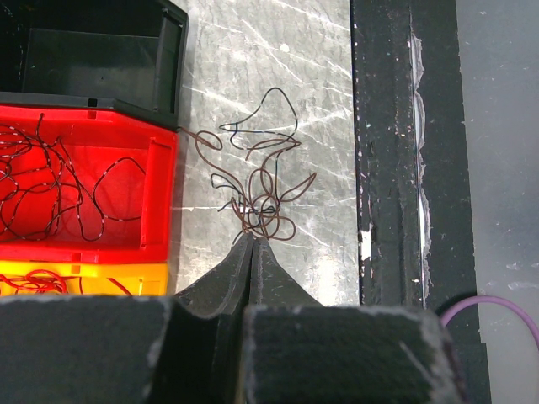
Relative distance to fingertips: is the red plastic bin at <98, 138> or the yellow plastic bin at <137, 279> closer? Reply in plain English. That would be the yellow plastic bin.
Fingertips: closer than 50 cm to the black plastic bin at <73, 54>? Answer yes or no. Yes
